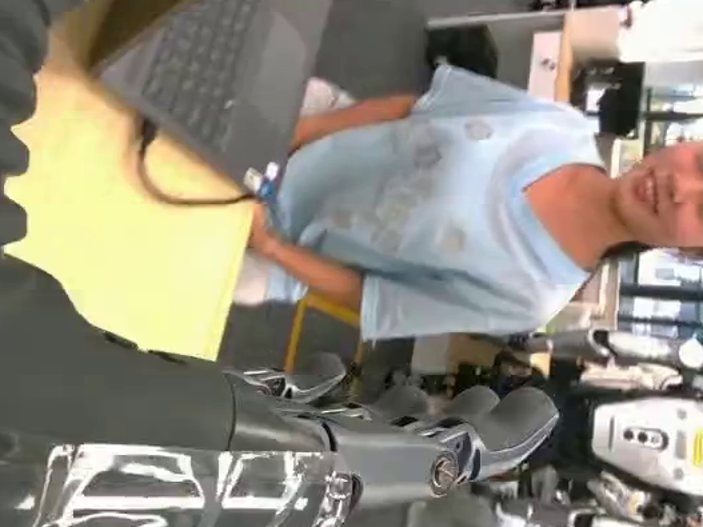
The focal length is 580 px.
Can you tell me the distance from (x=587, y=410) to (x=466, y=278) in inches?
48.21

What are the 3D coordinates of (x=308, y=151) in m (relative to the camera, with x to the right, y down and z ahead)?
(-0.067, -0.183, 0.952)

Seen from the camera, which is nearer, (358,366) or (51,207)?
(51,207)

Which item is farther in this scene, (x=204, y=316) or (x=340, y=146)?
(x=340, y=146)

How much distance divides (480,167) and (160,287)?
1.669ft

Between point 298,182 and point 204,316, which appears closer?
point 204,316

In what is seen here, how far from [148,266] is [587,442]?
1657 mm

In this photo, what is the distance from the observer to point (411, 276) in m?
0.880

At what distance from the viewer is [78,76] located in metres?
0.438

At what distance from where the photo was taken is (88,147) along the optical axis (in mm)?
453

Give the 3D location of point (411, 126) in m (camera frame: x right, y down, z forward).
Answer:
(0.097, -0.219, 0.910)

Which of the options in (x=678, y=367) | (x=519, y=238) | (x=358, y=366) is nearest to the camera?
(x=519, y=238)

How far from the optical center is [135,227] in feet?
1.644

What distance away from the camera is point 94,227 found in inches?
18.32

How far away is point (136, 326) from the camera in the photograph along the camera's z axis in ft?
1.676

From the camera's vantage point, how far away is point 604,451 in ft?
5.629

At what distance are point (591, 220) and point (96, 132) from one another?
0.603 metres

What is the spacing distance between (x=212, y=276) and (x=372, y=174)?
0.381 m

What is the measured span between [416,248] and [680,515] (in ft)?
4.332

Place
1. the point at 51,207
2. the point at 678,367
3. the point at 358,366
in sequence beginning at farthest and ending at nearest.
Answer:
the point at 358,366 > the point at 678,367 > the point at 51,207

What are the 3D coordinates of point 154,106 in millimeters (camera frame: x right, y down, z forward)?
(-158, -128, 483)

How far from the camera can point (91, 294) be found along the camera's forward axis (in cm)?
47.0

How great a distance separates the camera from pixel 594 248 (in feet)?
2.521
